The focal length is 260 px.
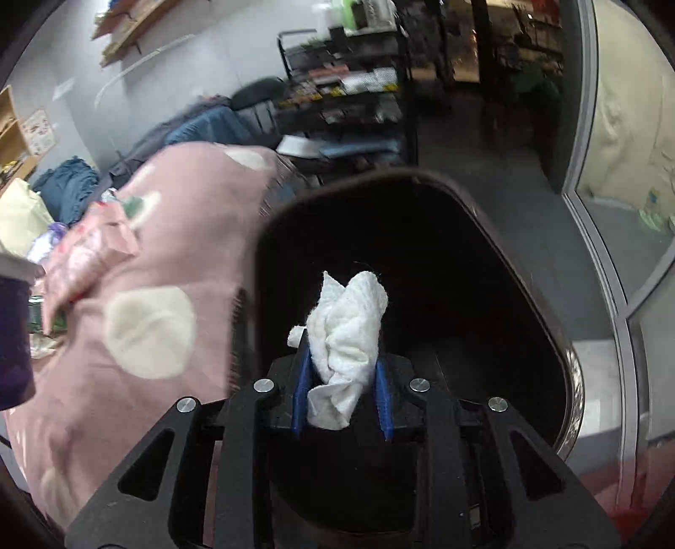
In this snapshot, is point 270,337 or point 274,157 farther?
point 274,157

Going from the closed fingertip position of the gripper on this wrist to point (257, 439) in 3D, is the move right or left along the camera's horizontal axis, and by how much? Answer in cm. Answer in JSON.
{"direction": "left", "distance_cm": 2.4}

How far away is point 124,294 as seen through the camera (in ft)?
0.440

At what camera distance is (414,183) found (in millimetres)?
254

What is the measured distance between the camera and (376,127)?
57.1 cm

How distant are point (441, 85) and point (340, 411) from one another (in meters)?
3.419

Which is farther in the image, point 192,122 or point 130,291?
point 192,122

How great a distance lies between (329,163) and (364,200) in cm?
45.9

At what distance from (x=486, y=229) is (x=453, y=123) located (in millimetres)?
2434

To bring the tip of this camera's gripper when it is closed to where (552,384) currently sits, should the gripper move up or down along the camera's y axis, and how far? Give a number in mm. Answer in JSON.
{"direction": "down", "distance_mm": 41}

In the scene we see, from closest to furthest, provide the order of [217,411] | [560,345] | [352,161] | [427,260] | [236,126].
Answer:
[217,411] < [560,345] < [427,260] < [352,161] < [236,126]

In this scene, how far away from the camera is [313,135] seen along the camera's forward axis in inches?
28.63

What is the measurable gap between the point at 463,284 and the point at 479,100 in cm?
345.8

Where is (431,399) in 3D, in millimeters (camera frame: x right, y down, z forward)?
(28, 40, 71)

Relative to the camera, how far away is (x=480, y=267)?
0.215 metres

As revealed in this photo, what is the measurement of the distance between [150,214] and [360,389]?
26.3 centimetres

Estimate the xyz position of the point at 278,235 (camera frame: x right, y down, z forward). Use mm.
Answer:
(-63, -36, 248)

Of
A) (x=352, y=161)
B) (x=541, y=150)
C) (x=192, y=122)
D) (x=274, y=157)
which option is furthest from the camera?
(x=541, y=150)

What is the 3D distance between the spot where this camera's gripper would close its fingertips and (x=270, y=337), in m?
0.078

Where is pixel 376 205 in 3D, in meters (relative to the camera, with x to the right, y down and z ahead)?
(0.037, -0.073, 0.273)

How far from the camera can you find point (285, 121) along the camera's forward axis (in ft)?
1.964

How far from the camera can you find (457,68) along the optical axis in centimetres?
254.4

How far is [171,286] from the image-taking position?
14.9cm

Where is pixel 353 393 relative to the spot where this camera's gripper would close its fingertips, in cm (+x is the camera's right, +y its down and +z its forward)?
(0.3, 0.9, -3.8)

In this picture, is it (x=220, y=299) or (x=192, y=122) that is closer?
(x=220, y=299)

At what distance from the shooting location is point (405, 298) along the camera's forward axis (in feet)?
1.309

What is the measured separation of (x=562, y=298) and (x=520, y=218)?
0.480m
